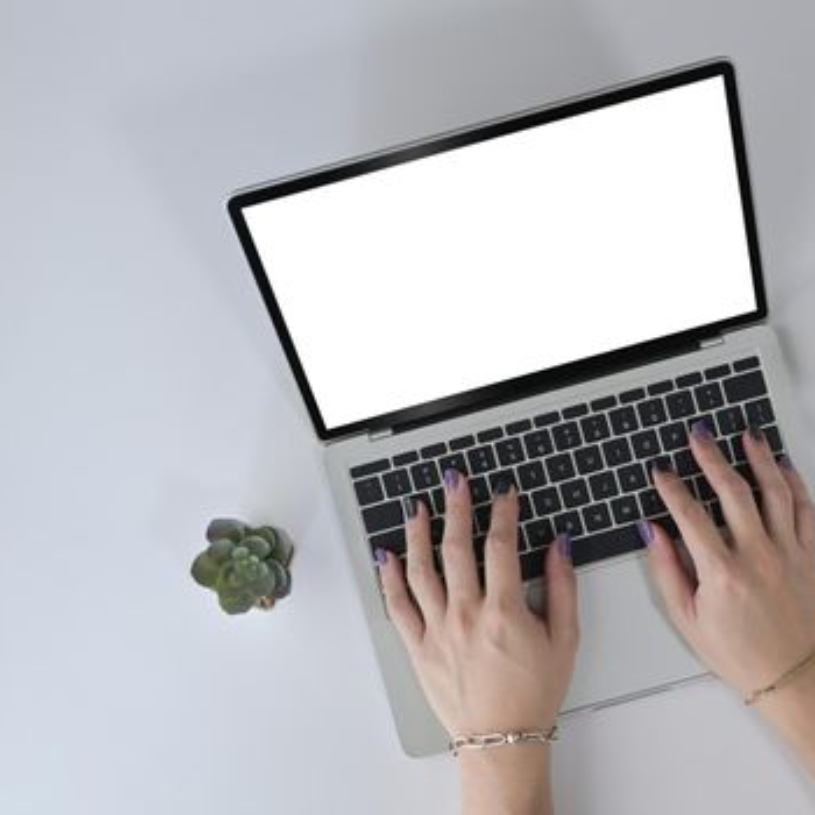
Query: Compute the depth of the laptop keyboard at x=578, y=464 in camera coordinates.
[1] 35.0cm
[2] 75.3cm
[3] 16.3cm
Result: [2]
Query: Compute the depth of the silver bracelet at x=501, y=739 in camera coordinates.
[1] 17.4cm
[2] 74.7cm
[3] 36.1cm
[4] 8.4cm
Result: [2]
Query: Compute the depth of the laptop at x=532, y=345 in camera coordinates.
[1] 111.0cm
[2] 246.3cm
[3] 165.4cm
[4] 74.6cm
Result: [4]
